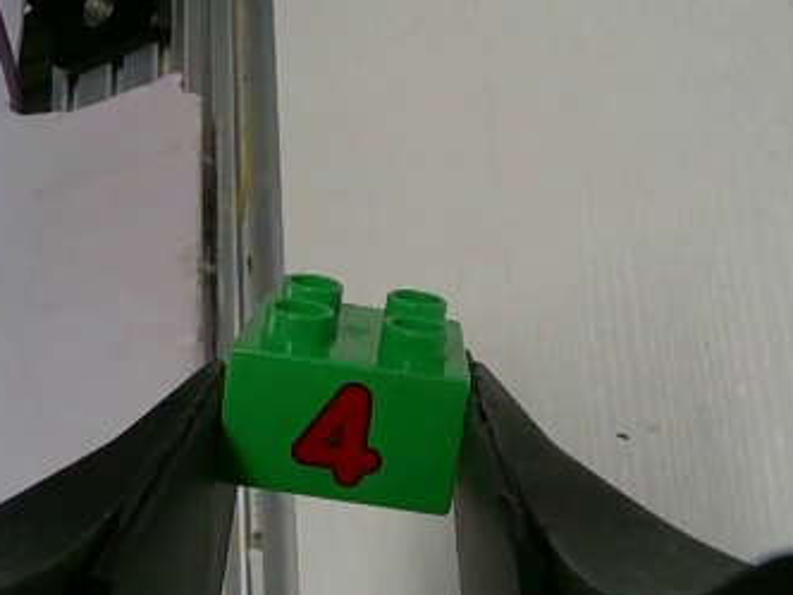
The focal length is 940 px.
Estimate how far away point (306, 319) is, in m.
0.127
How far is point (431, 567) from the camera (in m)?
0.313
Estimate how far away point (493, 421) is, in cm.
11.6
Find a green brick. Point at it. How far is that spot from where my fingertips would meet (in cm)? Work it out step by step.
Where the fingertips would meet: pixel (347, 383), depth ≈ 14.9 cm
Green brick: pixel (335, 383), depth ≈ 12.1 cm
Forward = object depth - fingertip depth = 12.1 - 14.9 = -2.8 cm
Right of the fingertips ≈ 0.0 cm
Down from the fingertips ≈ -0.3 cm
Distance = sqrt(forward^2 + right^2 + down^2) = sqrt((-2.8)^2 + 0.0^2 + (-0.3)^2) = 2.8 cm
